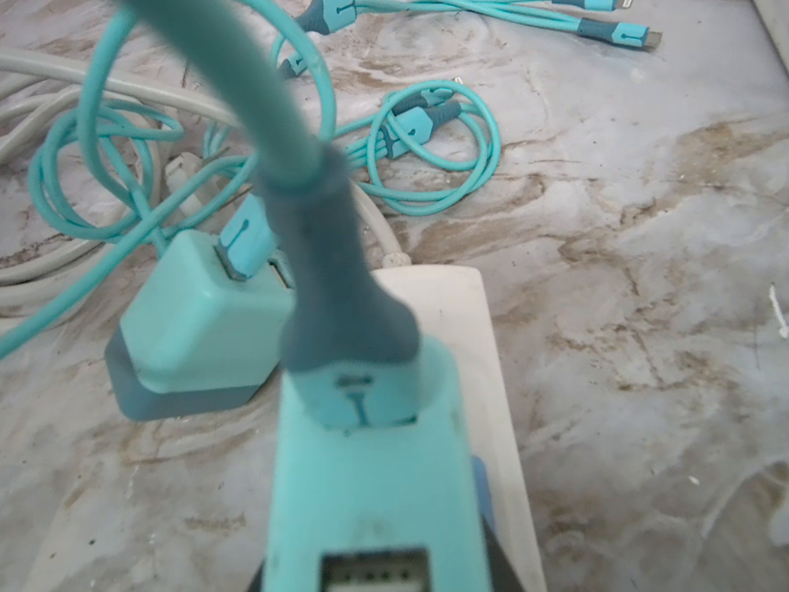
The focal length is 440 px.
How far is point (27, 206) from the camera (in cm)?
20.4
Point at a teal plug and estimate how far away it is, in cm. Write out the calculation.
Location: (194, 345)
Edge pixels: (130, 305), (267, 377)
Size in pixels = sqrt((267 - 130)^2 + (377 - 305)^2) = 155 px
True size: about 4.2 cm
Depth = focal length * true size / size in pixels = 440 * 4.2 / 155 = 11.9 cm
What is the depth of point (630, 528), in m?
0.120
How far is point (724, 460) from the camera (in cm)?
12.6
